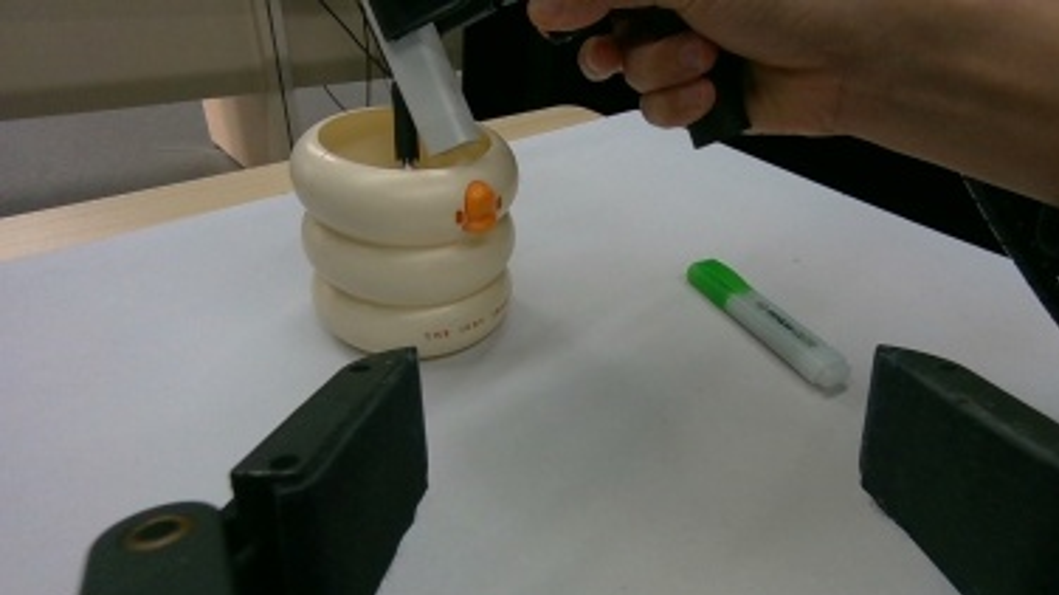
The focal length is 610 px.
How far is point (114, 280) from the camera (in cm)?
32.8
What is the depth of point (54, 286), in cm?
31.7
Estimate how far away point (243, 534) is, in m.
0.067
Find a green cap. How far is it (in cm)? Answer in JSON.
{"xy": [713, 280], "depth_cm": 38.7}
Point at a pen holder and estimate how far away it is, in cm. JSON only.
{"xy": [409, 229], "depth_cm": 25.8}
